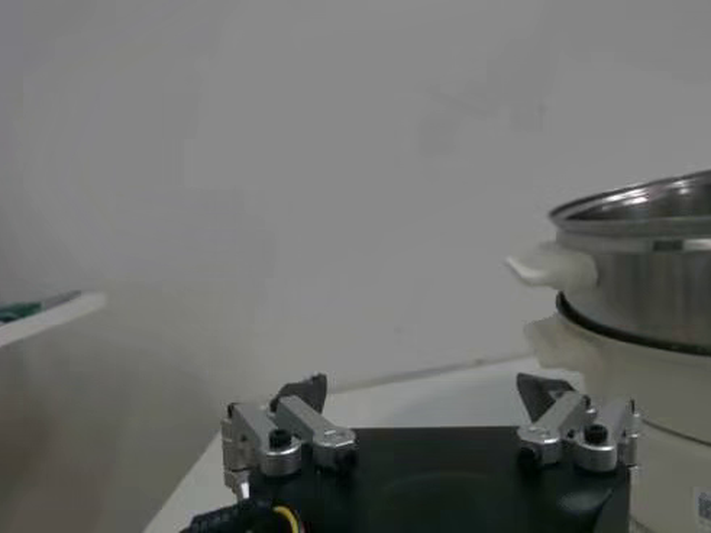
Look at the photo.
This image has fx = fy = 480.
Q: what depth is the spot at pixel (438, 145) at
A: Roughly 62.0 cm.
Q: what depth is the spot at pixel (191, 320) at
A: Roughly 70.3 cm.
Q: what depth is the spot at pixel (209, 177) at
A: Roughly 66.4 cm.
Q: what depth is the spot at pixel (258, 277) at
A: Roughly 68.0 cm.
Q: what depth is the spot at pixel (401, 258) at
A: Roughly 65.0 cm.
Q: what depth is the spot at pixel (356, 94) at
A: Roughly 62.2 cm.
